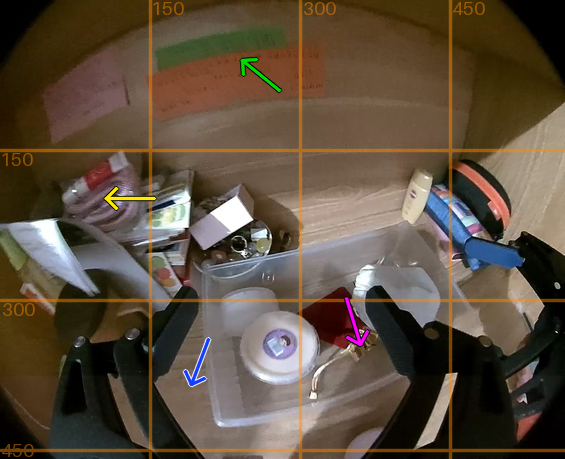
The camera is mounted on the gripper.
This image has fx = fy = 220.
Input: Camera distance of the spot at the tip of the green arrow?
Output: roughly 181 millimetres
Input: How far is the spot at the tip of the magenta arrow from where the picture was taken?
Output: roughly 189 millimetres
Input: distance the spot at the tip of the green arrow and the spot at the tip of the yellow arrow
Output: roughly 203 millimetres
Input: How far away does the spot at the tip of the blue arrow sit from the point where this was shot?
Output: roughly 184 millimetres
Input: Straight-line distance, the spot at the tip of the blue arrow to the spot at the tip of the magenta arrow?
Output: roughly 193 millimetres
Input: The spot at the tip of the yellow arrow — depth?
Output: roughly 163 millimetres
